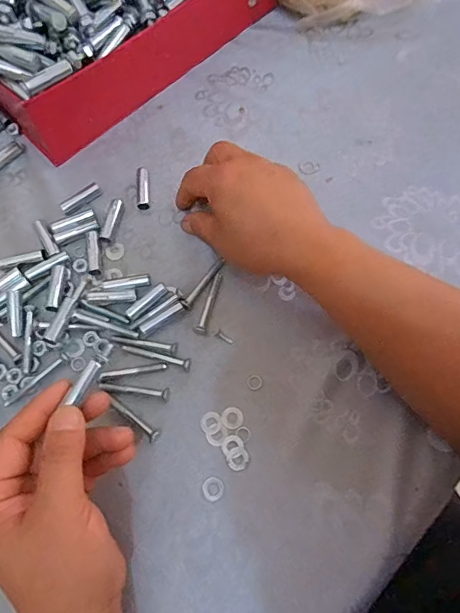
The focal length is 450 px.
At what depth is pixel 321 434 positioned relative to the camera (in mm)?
340

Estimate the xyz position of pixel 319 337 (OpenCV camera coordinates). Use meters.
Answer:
(0.073, 0.025, 0.364)

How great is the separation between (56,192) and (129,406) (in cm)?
21.1

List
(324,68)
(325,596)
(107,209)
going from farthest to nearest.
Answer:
(324,68) → (107,209) → (325,596)

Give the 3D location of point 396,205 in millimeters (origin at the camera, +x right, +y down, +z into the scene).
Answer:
(151, -91, 408)

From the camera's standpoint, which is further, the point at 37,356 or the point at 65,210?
the point at 65,210

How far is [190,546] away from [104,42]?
40.5 centimetres

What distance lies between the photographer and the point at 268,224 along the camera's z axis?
12.35 inches

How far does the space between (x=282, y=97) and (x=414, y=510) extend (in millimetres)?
386

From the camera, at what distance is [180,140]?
0.44 meters

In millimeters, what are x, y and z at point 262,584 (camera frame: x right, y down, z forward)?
(22, 190, 308)

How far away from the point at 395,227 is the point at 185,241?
0.19 meters

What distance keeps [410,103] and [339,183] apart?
12.4 cm

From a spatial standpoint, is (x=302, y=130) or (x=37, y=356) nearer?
(x=37, y=356)

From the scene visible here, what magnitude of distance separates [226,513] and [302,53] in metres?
0.44

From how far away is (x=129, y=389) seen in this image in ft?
1.15

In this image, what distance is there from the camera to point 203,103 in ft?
1.48

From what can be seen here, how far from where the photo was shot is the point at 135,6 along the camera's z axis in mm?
390

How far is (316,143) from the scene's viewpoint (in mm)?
433

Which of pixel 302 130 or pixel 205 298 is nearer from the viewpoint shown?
pixel 205 298

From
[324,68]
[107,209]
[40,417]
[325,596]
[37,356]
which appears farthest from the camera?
[324,68]

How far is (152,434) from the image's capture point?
1.096 feet

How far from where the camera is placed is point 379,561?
0.31 meters
